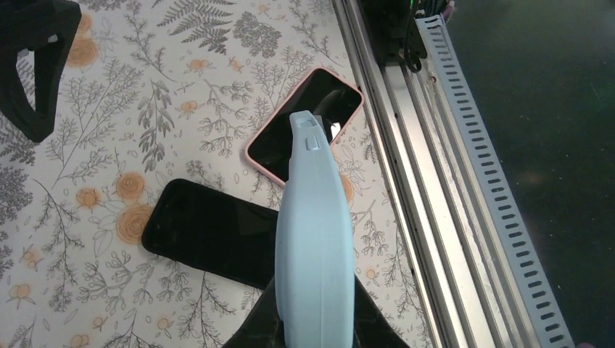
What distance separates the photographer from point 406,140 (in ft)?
1.26

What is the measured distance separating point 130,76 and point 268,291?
36.4 centimetres

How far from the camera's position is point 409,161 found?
374mm

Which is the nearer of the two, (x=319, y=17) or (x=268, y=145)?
(x=268, y=145)

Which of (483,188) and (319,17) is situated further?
(319,17)

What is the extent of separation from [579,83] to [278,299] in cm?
57.6

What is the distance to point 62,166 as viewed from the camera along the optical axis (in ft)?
1.02

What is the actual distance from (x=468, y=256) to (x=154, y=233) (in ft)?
1.08

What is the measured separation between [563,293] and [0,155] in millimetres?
607

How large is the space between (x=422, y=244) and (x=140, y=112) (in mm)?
341

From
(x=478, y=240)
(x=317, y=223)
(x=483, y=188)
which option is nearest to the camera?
(x=317, y=223)

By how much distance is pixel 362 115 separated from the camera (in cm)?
38.4

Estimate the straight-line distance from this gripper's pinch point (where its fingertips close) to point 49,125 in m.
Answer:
0.19

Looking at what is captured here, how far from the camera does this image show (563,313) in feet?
1.11

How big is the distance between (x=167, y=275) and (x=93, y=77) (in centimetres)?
23.4

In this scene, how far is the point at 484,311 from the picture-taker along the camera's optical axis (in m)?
0.33

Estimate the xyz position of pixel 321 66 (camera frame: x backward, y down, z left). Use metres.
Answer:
(-0.398, -0.135, -0.016)

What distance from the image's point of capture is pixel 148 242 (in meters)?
0.29

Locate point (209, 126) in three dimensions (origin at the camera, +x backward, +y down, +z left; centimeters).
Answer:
(-34.8, -5.2, 11.0)

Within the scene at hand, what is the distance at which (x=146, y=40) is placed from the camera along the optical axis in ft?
1.22

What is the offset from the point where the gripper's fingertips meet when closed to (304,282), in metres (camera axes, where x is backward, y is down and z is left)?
(0.042, -0.016, 0.003)

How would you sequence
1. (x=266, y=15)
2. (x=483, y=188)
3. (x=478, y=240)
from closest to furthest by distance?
1. (x=478, y=240)
2. (x=483, y=188)
3. (x=266, y=15)

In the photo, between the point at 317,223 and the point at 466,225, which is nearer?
the point at 317,223

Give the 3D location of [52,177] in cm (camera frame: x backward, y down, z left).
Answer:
(-30.6, 0.4, 25.3)

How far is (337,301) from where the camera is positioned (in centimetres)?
5.2

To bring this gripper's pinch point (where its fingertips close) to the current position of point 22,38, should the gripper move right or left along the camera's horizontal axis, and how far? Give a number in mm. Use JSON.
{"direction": "left", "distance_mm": 128}

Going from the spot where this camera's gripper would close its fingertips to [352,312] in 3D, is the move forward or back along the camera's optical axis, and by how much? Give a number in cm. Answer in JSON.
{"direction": "back", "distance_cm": 3.2}
